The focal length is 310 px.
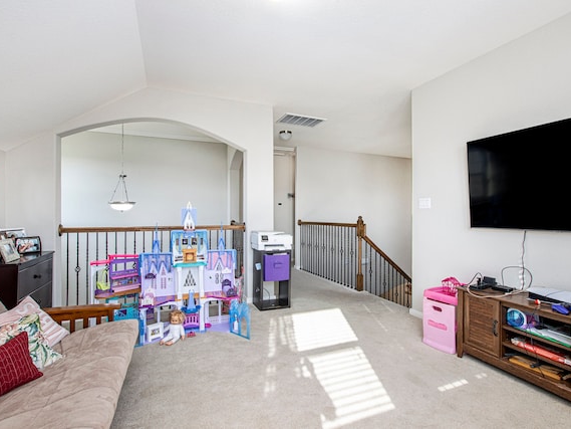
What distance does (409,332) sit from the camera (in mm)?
3091

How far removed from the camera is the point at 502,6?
2.19 m

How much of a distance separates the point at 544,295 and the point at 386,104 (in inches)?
117

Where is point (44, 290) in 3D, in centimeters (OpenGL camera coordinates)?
(-240, -76, -314)

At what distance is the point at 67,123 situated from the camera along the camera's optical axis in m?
3.51

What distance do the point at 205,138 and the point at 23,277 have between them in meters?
4.24

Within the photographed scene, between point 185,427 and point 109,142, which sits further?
point 109,142

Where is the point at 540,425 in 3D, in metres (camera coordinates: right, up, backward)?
(1.44, -1.19, -1.70)

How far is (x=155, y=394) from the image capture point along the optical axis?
2.05 meters

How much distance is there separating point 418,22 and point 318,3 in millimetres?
835

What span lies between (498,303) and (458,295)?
1.07 ft

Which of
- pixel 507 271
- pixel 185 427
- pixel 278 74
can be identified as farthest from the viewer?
pixel 278 74

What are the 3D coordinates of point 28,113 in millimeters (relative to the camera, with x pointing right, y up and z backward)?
(-2374, 937, -2909)

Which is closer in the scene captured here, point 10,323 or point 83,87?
point 10,323

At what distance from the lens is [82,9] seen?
2.02 meters

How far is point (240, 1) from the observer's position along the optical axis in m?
2.20

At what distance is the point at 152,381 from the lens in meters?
2.22

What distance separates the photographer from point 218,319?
3432 mm

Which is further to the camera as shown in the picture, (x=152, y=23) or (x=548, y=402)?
(x=152, y=23)

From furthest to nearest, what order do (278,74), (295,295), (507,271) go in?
(295,295) > (278,74) > (507,271)

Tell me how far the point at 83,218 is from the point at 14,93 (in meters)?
3.64

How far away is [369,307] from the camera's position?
3930 millimetres

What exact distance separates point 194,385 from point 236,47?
2.79 metres
